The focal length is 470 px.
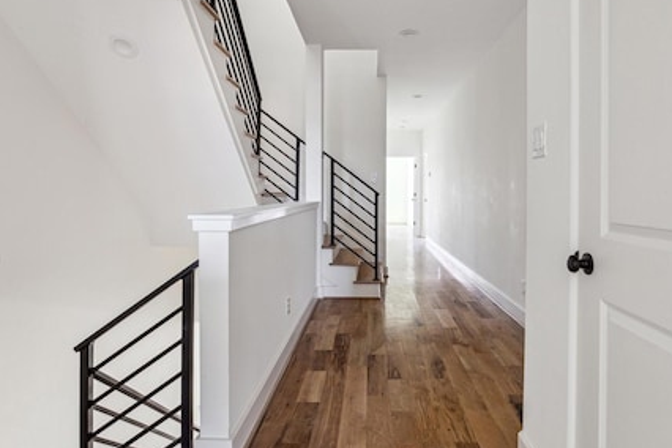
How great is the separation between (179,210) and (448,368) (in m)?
2.58

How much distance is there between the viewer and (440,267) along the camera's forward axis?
6959 mm

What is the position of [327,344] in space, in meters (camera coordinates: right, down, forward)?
(-0.05, 0.83, 3.40)

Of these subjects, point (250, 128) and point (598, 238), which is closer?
point (598, 238)

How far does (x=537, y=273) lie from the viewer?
1.68 metres

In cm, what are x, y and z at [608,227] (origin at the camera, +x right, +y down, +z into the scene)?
(71, 1, 119)

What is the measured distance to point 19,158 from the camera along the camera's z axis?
3.30 m

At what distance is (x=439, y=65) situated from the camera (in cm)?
521

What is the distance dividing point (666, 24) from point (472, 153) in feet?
16.0

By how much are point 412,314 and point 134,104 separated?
2.77 m

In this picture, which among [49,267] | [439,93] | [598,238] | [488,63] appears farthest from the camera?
[439,93]

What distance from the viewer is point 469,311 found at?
431cm

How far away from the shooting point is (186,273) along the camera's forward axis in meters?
1.90

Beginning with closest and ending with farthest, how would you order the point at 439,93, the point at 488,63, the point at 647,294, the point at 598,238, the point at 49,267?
the point at 647,294 → the point at 598,238 → the point at 49,267 → the point at 488,63 → the point at 439,93

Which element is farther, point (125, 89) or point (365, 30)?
point (365, 30)

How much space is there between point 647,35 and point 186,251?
165 inches

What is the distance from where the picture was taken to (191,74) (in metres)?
2.78

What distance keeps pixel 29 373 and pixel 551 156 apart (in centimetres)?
403

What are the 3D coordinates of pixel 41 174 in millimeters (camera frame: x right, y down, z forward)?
(-2086, -367, 3498)

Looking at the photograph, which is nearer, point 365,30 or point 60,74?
point 60,74

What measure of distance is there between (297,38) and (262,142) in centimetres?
135

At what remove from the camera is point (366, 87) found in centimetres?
553

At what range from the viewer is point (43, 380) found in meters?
3.97
